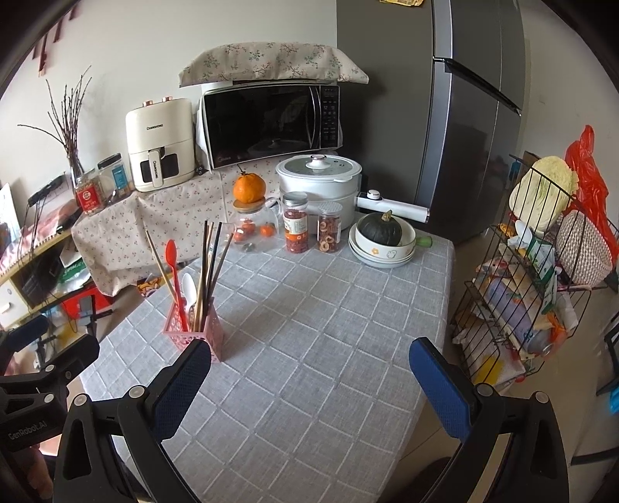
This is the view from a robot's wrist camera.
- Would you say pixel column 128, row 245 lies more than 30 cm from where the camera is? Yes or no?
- Yes.
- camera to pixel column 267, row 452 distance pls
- In this image, the depth of pixel column 267, row 452 is roughly 26.7 cm.
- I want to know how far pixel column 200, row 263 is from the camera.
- The scene depth at pixel column 200, row 263 is 57.7 cm.
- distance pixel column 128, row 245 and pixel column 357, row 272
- The estimated distance from pixel column 357, row 272 to pixel column 128, row 245 is 74.1 cm.
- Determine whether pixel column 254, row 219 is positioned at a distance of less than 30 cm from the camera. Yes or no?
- No.
